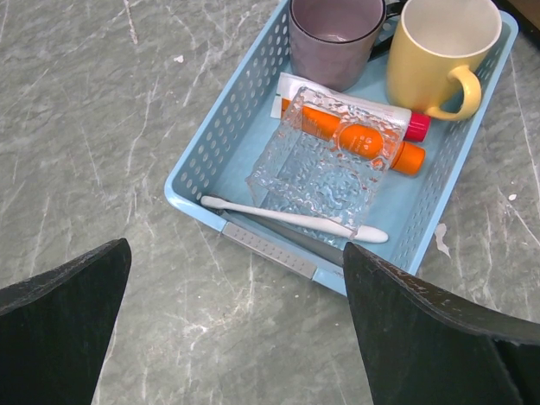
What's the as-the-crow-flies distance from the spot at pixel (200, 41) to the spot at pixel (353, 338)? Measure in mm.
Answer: 385 millimeters
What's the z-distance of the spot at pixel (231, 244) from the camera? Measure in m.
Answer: 0.379 meters
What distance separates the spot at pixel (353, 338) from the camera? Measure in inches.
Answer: 13.6 inches
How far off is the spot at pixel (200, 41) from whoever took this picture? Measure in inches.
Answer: 18.3 inches
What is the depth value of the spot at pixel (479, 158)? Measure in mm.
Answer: 393 millimeters
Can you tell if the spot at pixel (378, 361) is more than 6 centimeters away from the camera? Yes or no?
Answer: yes
